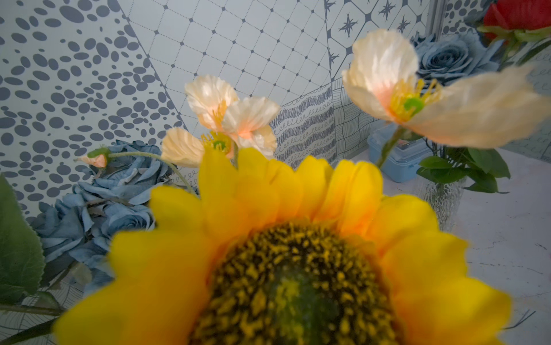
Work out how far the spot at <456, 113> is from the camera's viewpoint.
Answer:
7.4 centimetres
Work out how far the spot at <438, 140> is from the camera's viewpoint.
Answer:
8.2 centimetres
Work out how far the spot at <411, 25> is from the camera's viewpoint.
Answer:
59.4 centimetres
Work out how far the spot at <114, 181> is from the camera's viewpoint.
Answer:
18.2 centimetres
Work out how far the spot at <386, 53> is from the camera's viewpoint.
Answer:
9.1 centimetres
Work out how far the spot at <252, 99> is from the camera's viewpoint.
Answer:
9.7 centimetres
